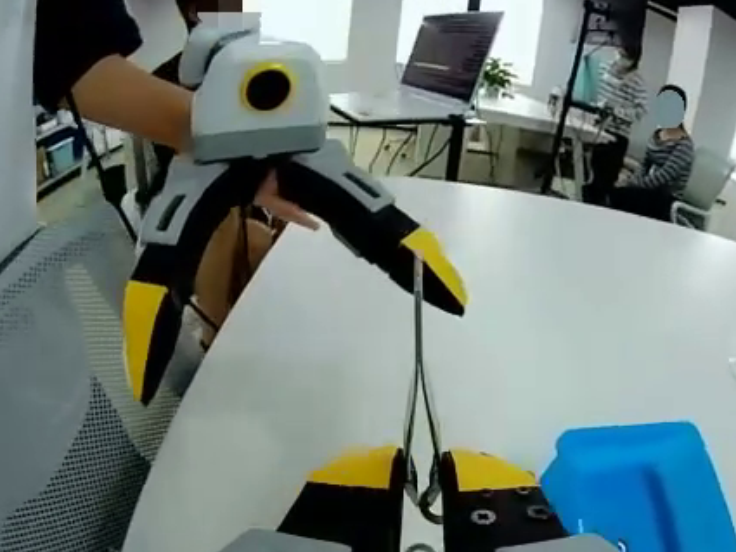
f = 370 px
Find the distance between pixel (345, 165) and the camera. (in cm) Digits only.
20.8

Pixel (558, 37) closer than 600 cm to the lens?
yes

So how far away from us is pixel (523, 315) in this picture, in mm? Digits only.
351

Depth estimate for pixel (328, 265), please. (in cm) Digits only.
41.8

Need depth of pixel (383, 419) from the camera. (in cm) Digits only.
25.2

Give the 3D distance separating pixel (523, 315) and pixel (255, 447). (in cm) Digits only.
28.2

